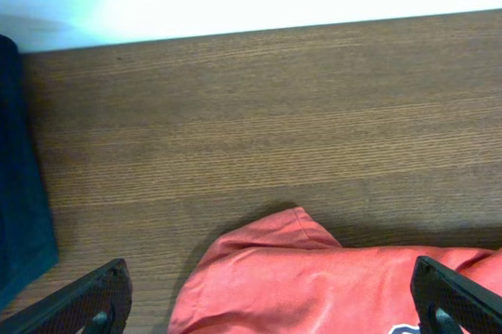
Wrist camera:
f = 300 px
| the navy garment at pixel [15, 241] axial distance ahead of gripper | 0.104 metres |
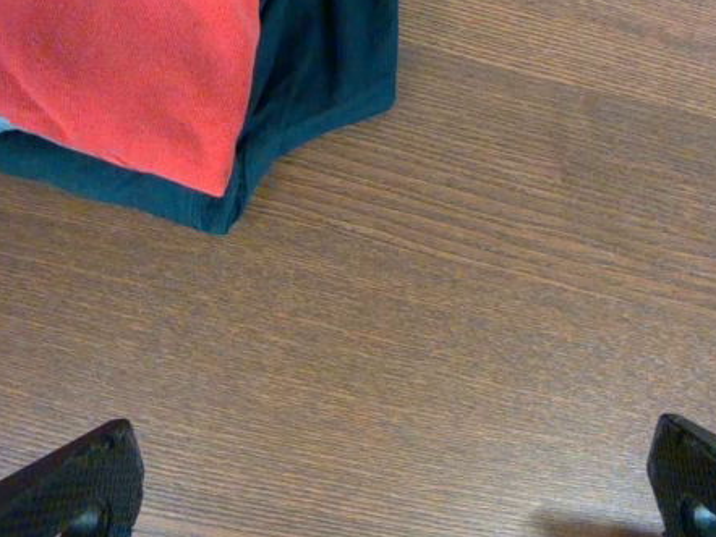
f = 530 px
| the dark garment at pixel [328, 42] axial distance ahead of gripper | 0.202 metres |
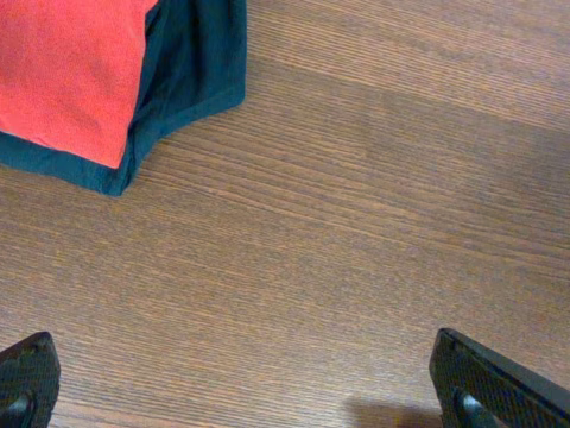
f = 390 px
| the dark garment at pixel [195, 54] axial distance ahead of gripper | 0.202 metres |
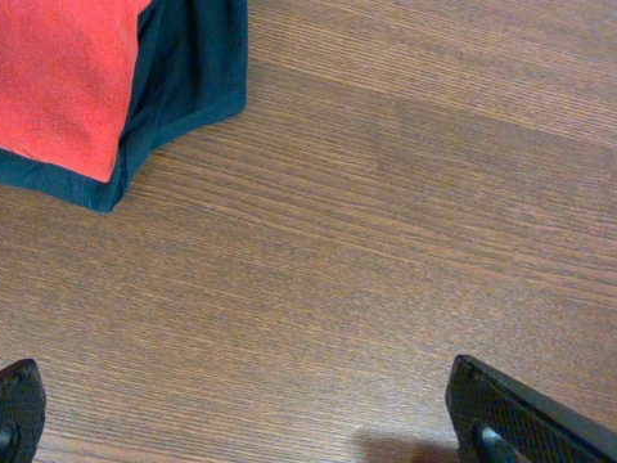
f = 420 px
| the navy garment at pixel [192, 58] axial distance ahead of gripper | 0.202 metres |
